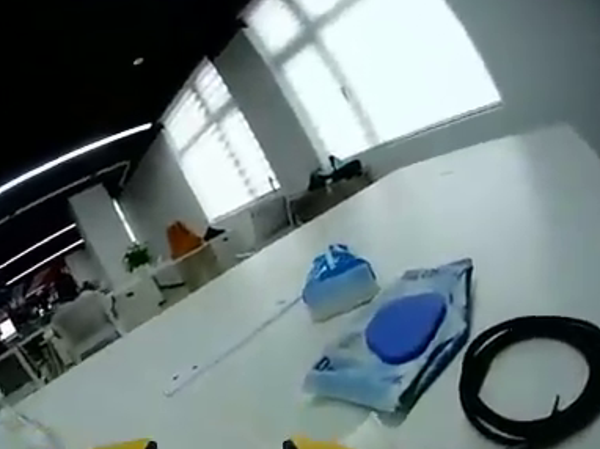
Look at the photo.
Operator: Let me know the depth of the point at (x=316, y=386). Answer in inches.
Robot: 10.7 inches
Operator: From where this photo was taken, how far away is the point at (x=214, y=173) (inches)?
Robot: 166.1 inches
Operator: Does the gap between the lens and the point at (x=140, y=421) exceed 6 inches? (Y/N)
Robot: Y
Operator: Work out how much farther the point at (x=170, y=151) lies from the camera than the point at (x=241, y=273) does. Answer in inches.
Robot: 139.3 inches
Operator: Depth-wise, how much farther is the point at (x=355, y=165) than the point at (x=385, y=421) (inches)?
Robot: 92.6 inches
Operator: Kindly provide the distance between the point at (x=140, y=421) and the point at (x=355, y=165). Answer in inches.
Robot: 95.7 inches
